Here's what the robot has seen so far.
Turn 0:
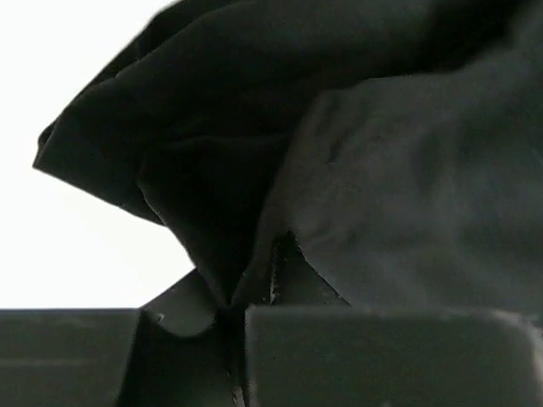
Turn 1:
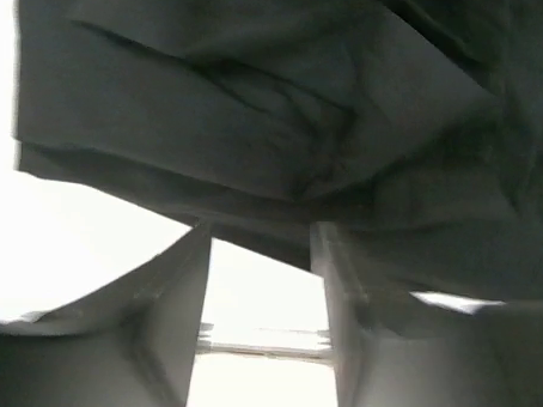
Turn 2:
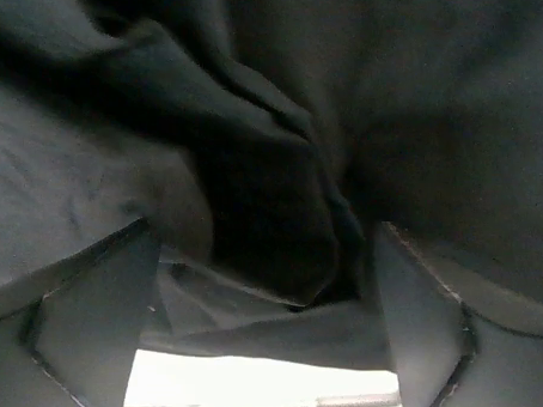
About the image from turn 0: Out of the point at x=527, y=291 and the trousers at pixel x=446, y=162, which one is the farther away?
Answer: the point at x=527, y=291
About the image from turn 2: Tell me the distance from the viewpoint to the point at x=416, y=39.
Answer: 13.2 cm
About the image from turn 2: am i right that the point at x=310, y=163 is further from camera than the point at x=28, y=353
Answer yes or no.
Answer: yes
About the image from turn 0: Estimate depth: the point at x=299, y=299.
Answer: 8.4 cm
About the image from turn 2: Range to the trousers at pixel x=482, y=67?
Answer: 13.5 cm
